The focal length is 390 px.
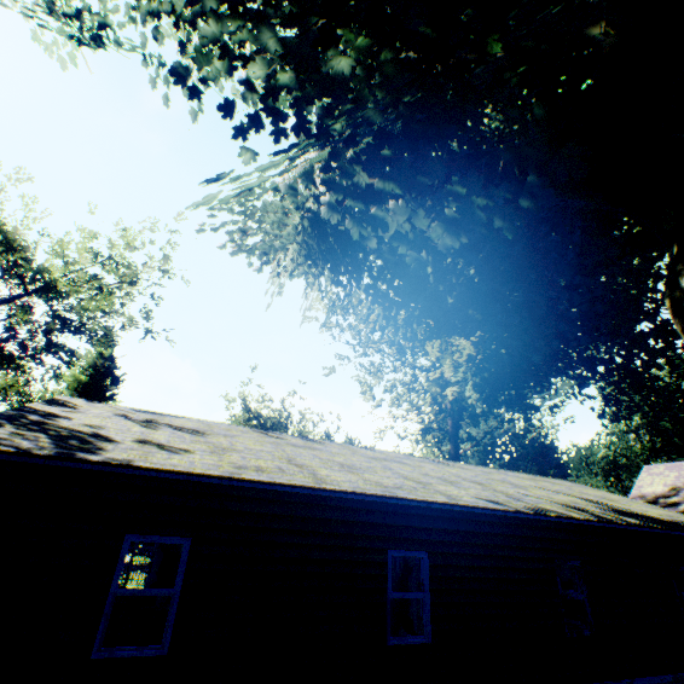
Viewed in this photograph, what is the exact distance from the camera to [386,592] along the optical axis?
7.90 m

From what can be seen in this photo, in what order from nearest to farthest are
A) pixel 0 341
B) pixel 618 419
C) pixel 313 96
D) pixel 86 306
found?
pixel 313 96
pixel 618 419
pixel 0 341
pixel 86 306

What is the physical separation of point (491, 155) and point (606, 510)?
1042cm

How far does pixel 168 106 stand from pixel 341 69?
7.58 meters

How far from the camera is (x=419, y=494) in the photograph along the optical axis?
788cm

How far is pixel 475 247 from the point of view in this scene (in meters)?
9.18

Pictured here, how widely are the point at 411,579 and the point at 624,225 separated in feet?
41.6

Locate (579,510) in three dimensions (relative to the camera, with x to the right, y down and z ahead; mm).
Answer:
(6242, 4423, 10287)

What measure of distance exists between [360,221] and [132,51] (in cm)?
765

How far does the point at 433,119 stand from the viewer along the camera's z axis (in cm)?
635

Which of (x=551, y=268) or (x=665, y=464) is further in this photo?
(x=665, y=464)

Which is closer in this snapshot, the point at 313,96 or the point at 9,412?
the point at 313,96

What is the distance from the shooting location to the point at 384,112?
3729mm

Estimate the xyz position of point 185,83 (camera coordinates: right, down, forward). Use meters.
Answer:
(-2.05, -3.39, 4.99)

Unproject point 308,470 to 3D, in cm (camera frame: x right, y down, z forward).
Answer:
(-67, 261, 793)

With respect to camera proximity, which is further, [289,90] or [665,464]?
[665,464]

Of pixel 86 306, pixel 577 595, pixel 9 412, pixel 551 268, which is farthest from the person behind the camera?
pixel 86 306

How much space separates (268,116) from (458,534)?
924 cm

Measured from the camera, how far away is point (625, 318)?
411 inches

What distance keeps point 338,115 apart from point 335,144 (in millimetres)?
1220

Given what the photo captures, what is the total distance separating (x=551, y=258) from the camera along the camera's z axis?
11464mm

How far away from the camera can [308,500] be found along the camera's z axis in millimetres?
7895

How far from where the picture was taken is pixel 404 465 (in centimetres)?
1174
